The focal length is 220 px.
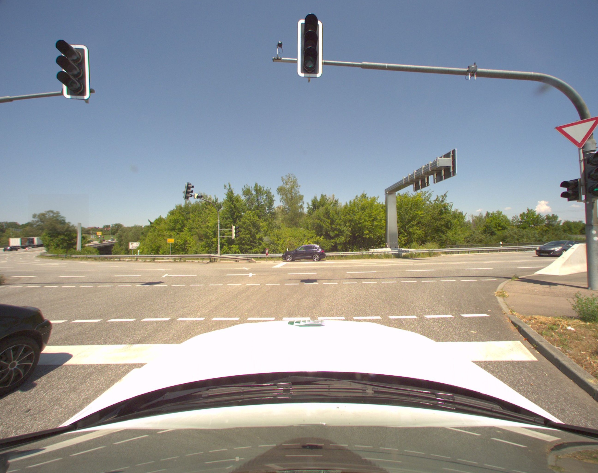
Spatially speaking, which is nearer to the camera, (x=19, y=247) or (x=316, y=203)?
(x=316, y=203)

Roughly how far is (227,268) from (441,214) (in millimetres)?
29637

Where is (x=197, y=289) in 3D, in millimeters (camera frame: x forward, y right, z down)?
(7408, -3498, 1772)

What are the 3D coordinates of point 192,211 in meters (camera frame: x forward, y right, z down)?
(41.62, -20.58, -4.40)

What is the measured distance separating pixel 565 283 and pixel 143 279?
15388mm

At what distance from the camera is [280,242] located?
1131 inches

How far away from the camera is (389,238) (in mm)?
26331

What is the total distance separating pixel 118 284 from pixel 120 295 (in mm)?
2982

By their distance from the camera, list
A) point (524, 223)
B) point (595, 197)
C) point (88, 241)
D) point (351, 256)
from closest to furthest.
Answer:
point (595, 197) < point (351, 256) < point (88, 241) < point (524, 223)

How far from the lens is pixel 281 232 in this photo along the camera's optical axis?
97.5 ft

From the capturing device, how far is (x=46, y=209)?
108 feet

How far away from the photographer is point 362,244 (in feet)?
94.2

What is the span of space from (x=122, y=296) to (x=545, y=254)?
29.8m

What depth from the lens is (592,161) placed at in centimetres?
562

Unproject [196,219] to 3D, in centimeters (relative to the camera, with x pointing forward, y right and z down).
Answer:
(3406, -1623, -234)

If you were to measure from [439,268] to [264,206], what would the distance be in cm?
2716

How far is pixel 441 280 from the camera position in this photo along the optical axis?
7975mm

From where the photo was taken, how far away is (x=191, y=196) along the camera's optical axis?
58.5ft

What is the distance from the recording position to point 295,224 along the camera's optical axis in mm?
38667

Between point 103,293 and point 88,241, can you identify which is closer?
point 103,293

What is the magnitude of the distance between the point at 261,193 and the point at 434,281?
3066 centimetres

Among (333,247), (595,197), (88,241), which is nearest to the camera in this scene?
(595,197)

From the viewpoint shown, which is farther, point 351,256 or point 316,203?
point 316,203
